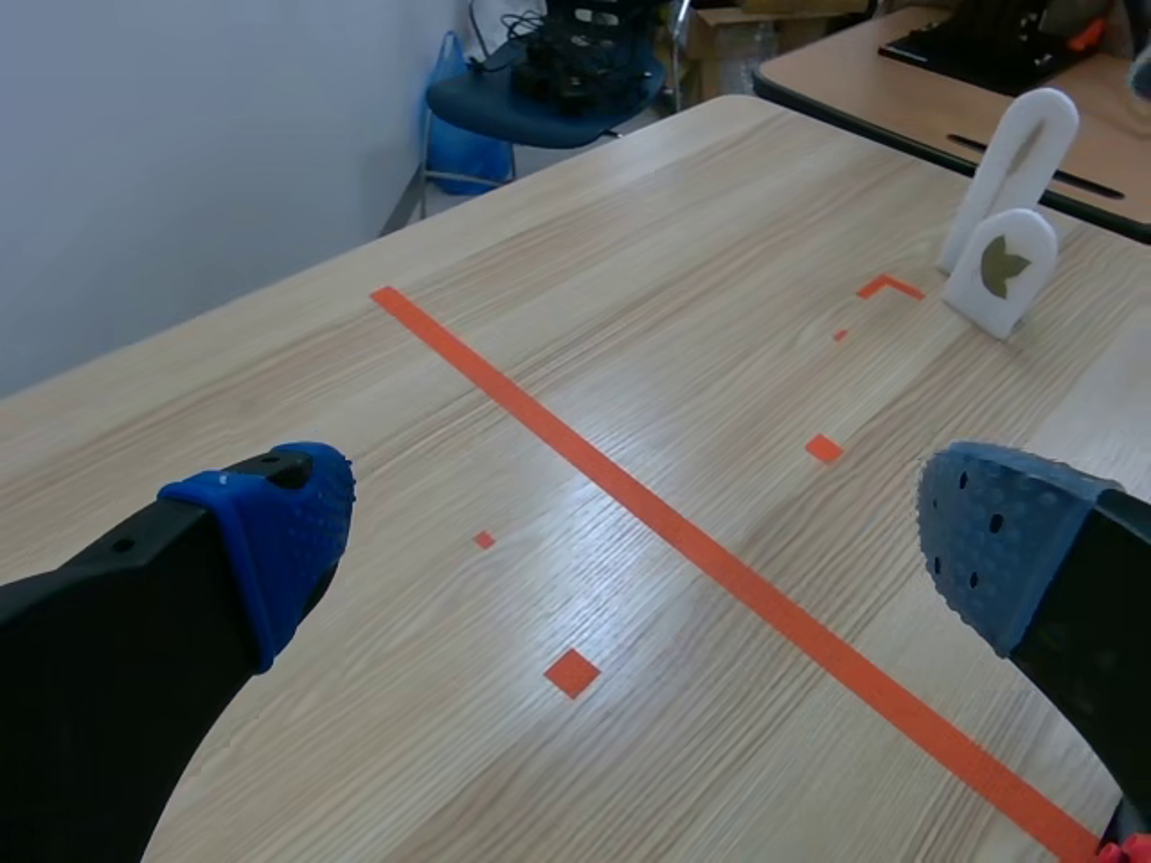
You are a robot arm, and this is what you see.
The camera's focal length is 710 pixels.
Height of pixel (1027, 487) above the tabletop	26.0 centimeters
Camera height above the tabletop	32.6 centimeters
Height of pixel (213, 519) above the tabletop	25.6 centimeters
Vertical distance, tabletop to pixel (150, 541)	26.1 centimeters
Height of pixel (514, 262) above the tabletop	0.0 centimeters
